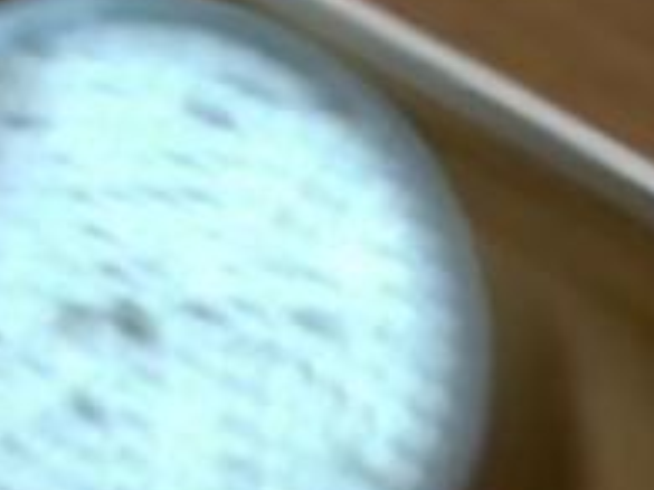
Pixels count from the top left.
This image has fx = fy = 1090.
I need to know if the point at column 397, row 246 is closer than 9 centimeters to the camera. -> no
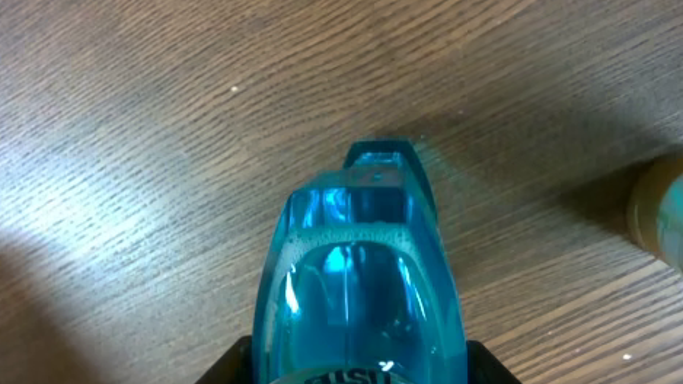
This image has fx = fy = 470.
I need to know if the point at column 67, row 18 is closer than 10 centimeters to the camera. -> no
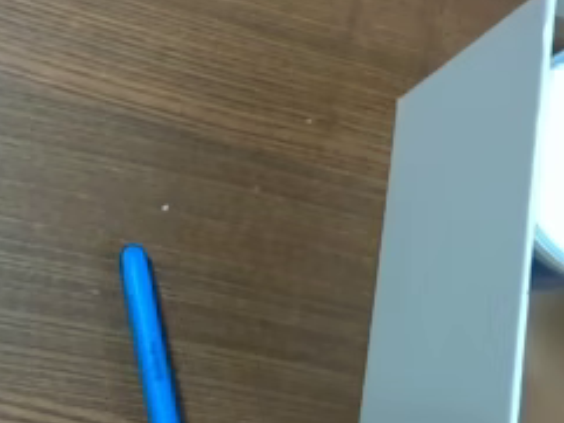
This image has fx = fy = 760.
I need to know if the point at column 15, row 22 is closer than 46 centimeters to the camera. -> yes
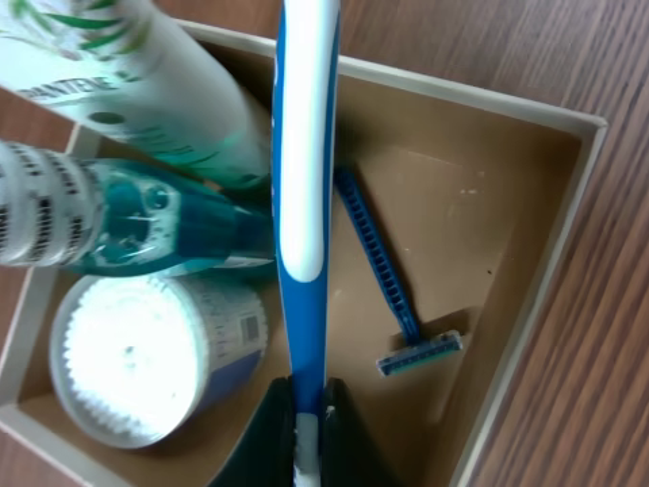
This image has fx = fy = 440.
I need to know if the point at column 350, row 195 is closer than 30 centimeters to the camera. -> yes
